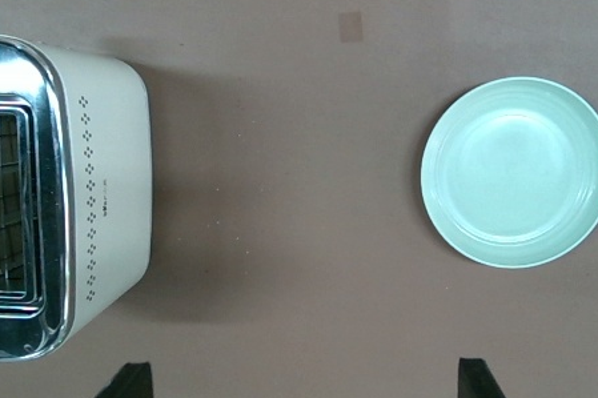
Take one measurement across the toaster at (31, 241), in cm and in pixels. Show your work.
True size ≈ 23.6 cm
Edges: (31, 43), (31, 357)
Size in pixels = 357 − 43 = 314 px
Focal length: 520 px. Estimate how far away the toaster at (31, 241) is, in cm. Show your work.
Depth = focal length × true size ÷ size in pixels = 520 × 23.6 ÷ 314 = 39.1 cm
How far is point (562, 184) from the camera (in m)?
0.54
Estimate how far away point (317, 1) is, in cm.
53.1
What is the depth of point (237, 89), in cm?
54.4
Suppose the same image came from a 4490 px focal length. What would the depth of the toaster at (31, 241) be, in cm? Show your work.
Depth = focal length × true size ÷ size in pixels = 4490 × 23.6 ÷ 314 = 337.5 cm
